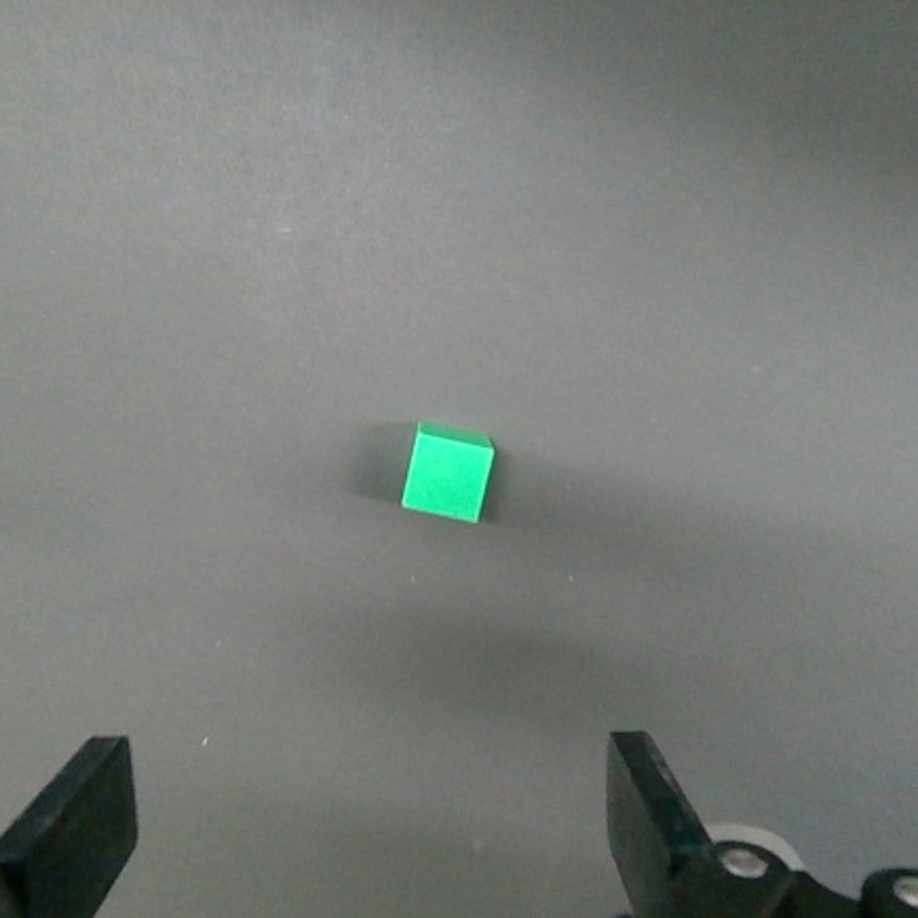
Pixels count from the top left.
What advance is still needed to bring the fingertips level with the bright green cube?
about 0.210 metres
To get the tool pointing straight at the bright green cube, which way do I go and by how much?
right: 0.023 metres, up: 0.053 metres
